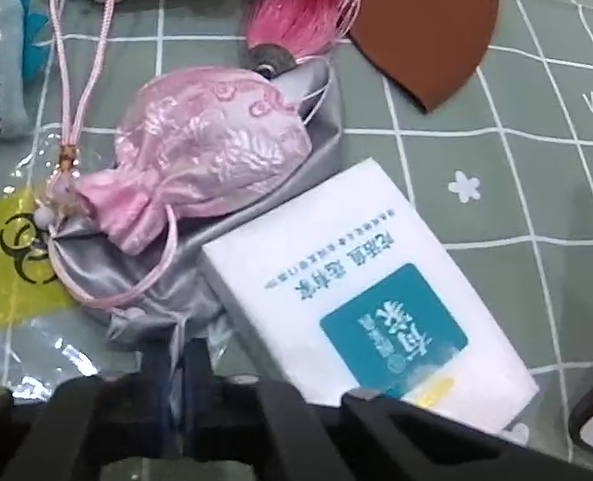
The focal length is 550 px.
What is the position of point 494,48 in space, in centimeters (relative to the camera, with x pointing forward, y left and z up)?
(25.0, -10.0, 9.1)

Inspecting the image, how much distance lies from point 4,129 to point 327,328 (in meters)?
0.135

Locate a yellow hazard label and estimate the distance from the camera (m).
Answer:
(11, 255), 0.171 m

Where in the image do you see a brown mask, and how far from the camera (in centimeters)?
(425, 10), 24.5 centimeters

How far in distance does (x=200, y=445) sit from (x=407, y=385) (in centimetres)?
8.4

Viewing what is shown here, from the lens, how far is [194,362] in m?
0.113

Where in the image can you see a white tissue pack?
[366,292]

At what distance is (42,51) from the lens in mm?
192

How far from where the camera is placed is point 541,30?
26.4 cm

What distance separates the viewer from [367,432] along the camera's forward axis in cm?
8.1

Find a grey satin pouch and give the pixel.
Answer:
(163,290)

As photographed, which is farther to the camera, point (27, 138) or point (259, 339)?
point (27, 138)

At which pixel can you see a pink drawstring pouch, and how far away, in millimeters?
[217, 150], 161 millimeters

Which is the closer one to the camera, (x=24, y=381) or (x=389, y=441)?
(x=389, y=441)

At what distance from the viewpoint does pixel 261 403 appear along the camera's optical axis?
0.092m

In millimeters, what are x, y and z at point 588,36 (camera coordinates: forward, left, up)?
(271, -172, 110)

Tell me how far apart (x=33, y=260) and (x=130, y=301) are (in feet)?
0.137

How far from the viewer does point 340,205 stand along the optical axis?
17.9cm

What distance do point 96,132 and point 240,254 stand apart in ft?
0.257

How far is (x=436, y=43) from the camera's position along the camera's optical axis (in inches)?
9.35

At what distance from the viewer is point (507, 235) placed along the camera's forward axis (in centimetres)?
20.6

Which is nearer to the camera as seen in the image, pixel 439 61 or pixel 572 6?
pixel 439 61
